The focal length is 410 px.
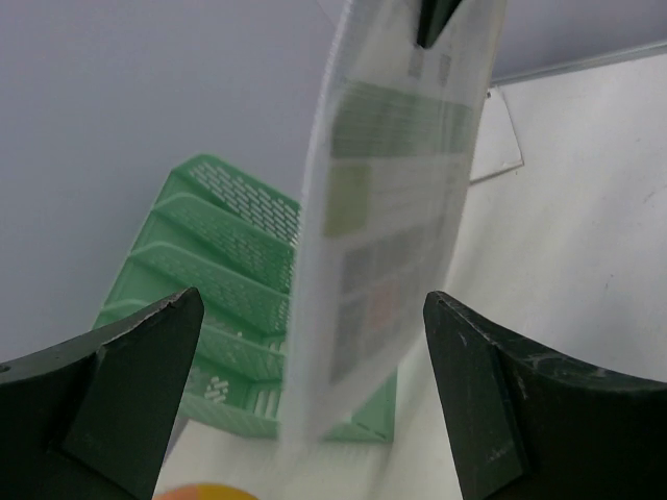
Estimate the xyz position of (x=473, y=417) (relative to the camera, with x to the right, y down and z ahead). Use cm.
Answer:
(3.6, 4.0, 10.0)

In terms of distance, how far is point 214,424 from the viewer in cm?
55.6

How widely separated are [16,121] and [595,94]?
766 mm

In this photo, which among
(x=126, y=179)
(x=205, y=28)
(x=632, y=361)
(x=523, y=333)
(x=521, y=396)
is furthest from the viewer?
(x=205, y=28)

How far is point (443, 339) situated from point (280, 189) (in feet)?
2.29

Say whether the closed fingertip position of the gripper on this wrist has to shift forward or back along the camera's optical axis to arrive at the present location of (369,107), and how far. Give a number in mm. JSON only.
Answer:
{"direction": "forward", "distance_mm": 57}

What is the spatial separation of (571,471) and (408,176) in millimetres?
220

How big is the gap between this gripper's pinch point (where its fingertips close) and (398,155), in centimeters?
13.4

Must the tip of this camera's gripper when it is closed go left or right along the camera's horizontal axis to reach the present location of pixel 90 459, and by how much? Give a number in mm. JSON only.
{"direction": "left", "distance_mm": 43}

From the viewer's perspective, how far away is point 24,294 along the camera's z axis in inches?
21.02

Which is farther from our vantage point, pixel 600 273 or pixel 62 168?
pixel 62 168

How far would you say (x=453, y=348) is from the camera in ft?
0.38

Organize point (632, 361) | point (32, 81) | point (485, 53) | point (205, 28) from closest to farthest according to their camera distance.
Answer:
1. point (485, 53)
2. point (632, 361)
3. point (32, 81)
4. point (205, 28)

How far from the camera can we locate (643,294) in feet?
1.30

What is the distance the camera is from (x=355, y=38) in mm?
180

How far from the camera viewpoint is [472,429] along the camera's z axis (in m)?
0.10

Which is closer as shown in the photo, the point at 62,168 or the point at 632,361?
the point at 632,361

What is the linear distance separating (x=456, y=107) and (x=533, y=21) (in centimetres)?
48.3

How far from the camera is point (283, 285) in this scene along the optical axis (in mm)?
713

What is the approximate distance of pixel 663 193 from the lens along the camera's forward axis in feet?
1.43

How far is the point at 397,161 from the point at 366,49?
7.5cm

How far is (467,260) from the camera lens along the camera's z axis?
0.54 meters

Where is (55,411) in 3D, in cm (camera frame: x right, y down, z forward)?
(-4.9, 2.9, 7.3)

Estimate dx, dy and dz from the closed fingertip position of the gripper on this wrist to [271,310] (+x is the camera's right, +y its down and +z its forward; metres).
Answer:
(-0.077, 0.070, 0.474)

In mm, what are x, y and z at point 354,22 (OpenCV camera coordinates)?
(13, -100, 176)

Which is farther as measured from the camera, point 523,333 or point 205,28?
point 205,28

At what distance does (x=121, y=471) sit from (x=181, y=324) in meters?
0.05
